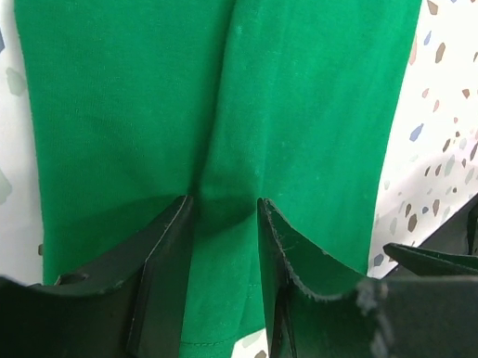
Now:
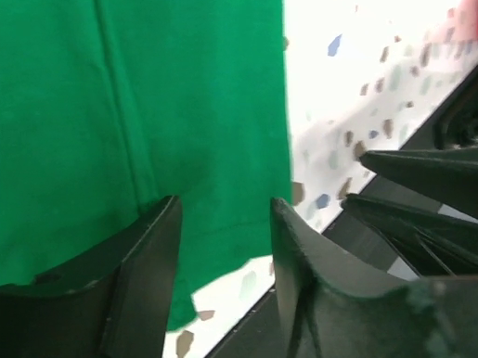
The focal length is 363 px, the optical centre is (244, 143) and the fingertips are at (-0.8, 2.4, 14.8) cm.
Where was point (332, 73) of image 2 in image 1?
[410, 155]
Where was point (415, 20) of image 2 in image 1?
[472, 121]
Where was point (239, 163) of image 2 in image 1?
[340, 215]
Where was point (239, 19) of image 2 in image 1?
[370, 105]
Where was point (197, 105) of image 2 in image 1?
[327, 163]
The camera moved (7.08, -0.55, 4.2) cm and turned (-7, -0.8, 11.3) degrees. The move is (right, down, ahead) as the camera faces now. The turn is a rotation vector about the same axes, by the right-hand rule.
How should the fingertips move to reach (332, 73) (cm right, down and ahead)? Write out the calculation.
Same point in image 1: (410, 155)
Lens distortion: small
Without the rotation = (410, 155) rotated by (7, 0.8, -11.3) degrees = (412, 77)
Parallax in x = 412 - 332 = 80 px
Pixels from centre = 412 - 244 = 168 px
Depth = (focal length * move right - pixels from centre * move ahead) / parallax = (363 * 7.08 - 168 * 4.2) / 80 = (2570.04 - 705.6) / 80 = 1864.44 / 80 = 23.3 cm
Right of the camera = (x - centre x) * depth / focal length = (332 - 244) * 23.3 / 363 = 5.6 cm
Down from the camera = (y - centre y) * depth / focal length = (73 - 143) * 23.3 / 363 = -4.5 cm
Offset = (right, down, depth) - fingertips = (5.6, -4.5, 23.3) - (-0.8, 2.4, 14.8) = (6.4, -6.9, 8.5) cm
Between the fingers? no
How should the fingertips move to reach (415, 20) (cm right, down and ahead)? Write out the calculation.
Same point in image 1: (472, 121)
Lens distortion: small
Without the rotation = (472, 121) rotated by (7, 0.8, -11.3) degrees = (471, 29)
Parallax in x = 471 - 415 = 56 px
Pixels from centre = 471 - 244 = 227 px
Depth = (focal length * move right - pixels from centre * move ahead) / parallax = (363 * 7.08 - 227 * 4.2) / 56 = (2570.04 - 953.4) / 56 = 1616.64 / 56 = 28.9 cm
Right of the camera ≈ 13.8 cm
Down from the camera ≈ -9.8 cm
Offset = (right, down, depth) - fingertips = (13.8, -9.8, 28.9) - (-0.8, 2.4, 14.8) = (14.6, -12.2, 14.1) cm
Between the fingers? no
